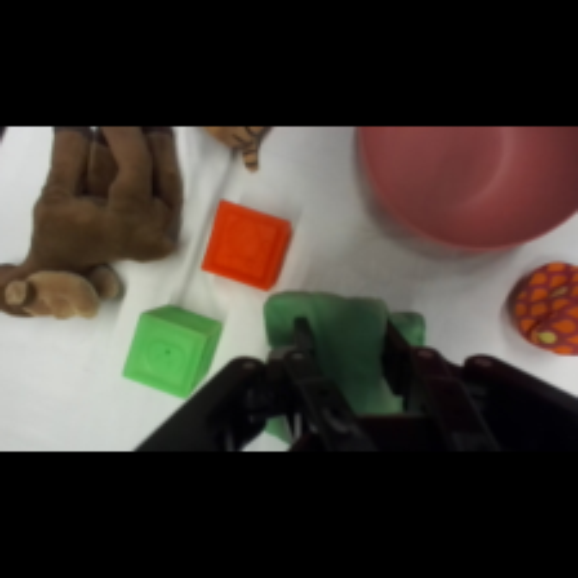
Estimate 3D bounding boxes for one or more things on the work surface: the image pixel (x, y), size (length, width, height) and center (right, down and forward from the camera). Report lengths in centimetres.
- green block: [174, 349], [6.2, 6.1, 5.2], [-9.6, 5.1, 27.6] cm

